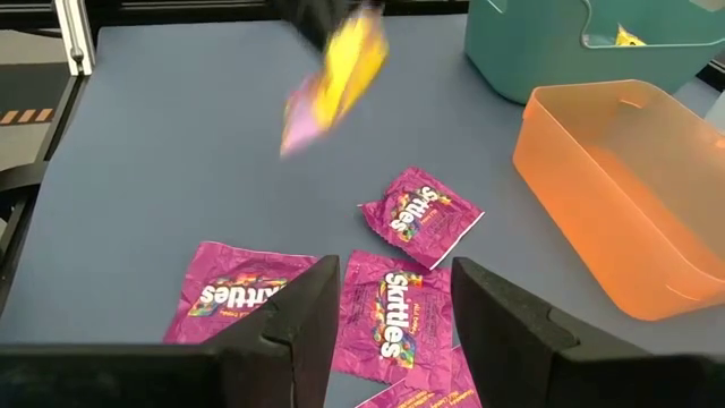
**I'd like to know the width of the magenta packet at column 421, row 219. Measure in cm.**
6.6 centimeters

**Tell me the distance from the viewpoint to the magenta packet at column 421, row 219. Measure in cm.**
27.3 centimeters

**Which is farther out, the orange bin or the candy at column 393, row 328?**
The orange bin

